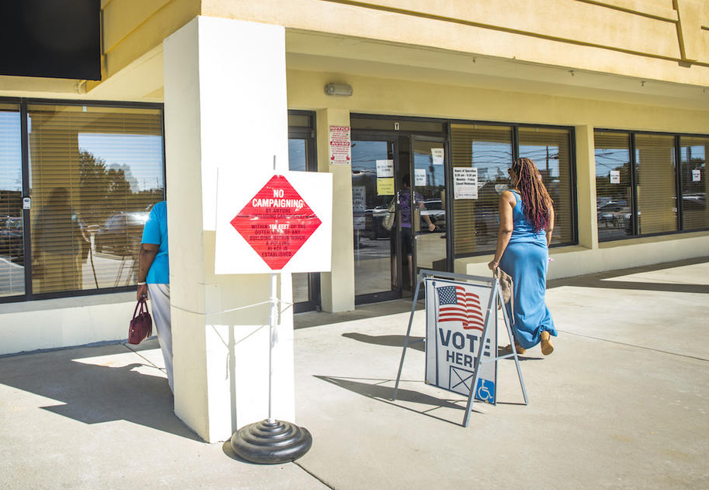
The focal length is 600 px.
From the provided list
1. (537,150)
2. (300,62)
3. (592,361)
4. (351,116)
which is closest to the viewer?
(592,361)

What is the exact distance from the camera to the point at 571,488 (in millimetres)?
3213

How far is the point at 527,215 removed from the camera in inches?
221

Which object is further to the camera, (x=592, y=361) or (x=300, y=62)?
(x=300, y=62)

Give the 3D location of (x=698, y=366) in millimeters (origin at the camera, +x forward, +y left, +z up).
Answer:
(5315, -3014, -1066)

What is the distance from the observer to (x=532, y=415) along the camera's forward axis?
4.27m

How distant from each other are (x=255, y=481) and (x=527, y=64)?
472cm

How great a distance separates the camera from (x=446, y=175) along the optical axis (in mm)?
9235

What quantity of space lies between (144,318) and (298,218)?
5.55 feet

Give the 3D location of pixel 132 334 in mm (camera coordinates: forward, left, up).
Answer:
(4590, 1708, -686)

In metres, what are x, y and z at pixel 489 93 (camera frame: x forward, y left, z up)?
(9.42, -2.10, 2.37)

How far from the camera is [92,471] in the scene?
3.48 metres

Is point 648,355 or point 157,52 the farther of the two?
point 648,355

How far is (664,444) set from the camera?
374 centimetres

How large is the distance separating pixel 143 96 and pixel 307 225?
366cm

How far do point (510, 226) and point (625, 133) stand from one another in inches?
315

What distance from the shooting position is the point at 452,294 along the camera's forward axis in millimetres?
4533

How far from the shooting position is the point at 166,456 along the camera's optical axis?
369 cm

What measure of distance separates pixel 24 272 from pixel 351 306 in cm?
390

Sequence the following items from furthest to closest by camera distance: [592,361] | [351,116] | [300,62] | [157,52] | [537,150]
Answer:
[537,150] > [351,116] > [300,62] > [592,361] > [157,52]

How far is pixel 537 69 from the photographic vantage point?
21.1ft

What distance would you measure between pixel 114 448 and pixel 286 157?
2185mm
